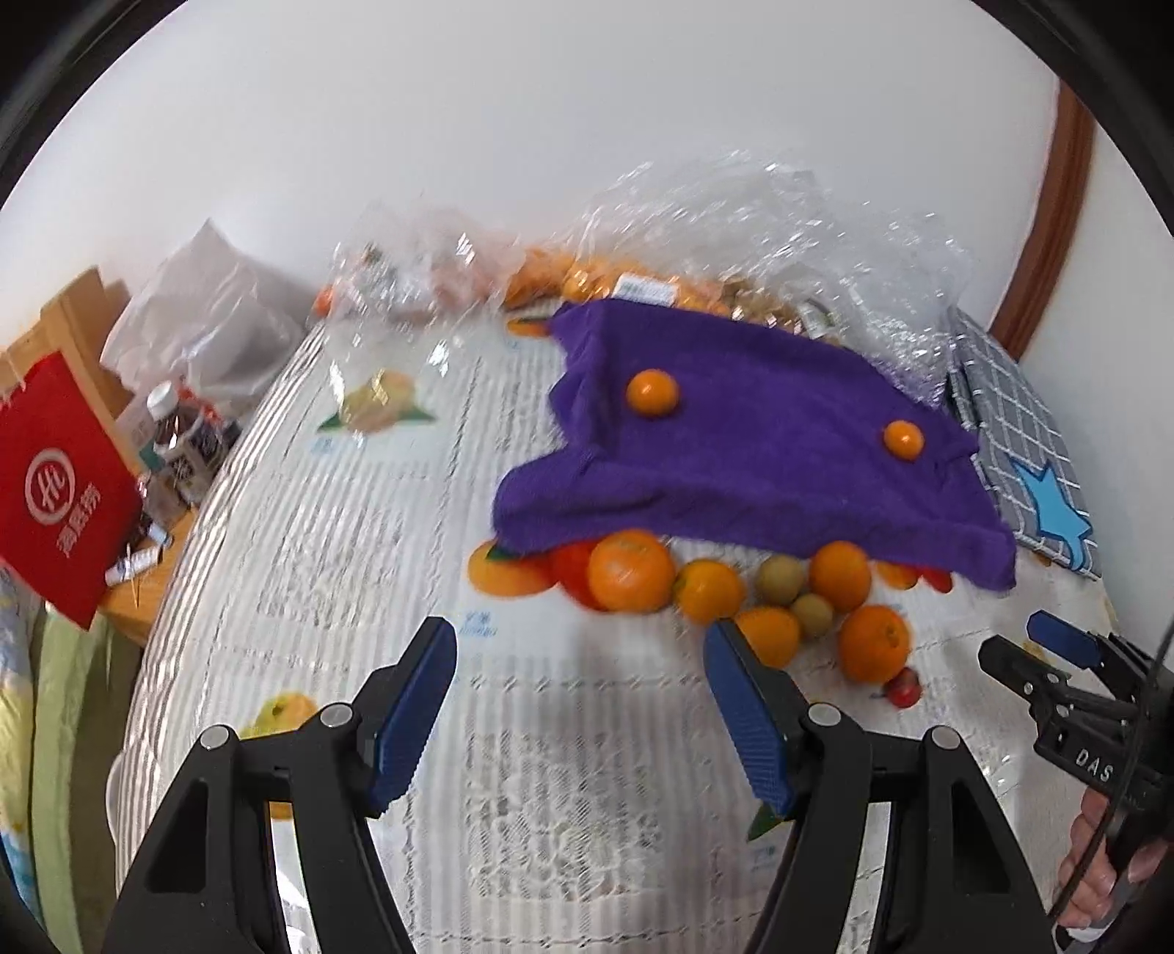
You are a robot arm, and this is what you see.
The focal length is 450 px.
Q1. what is distance of the small orange fruit seen at (837, 571) to the camera
A1. 209 millimeters

Q2. Jaw opening for the tangerine seen at (629, 568)?
A2. 40 millimeters

Q3. Which of these two is further from the camera: the barcode label seen at (629, 286), the purple terry towel seen at (772, 455)?
A3. The barcode label

